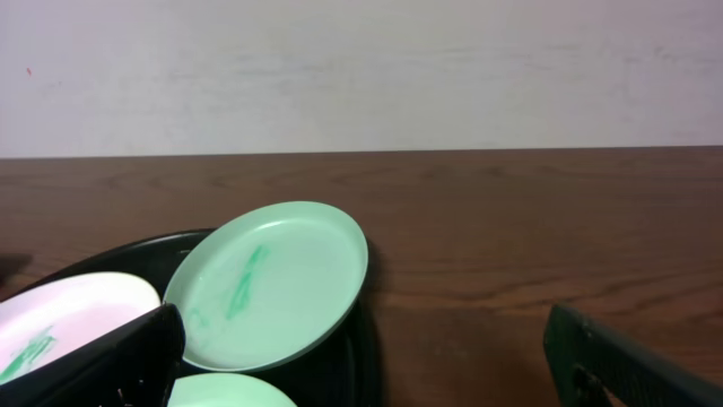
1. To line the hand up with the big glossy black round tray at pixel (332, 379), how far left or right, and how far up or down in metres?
Left by 0.019 m / down by 0.152 m.
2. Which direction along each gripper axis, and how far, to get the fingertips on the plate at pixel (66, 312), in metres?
Left by 0.273 m / down by 0.162 m / forward by 0.190 m.
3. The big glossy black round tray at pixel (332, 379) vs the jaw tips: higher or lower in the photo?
Lower.
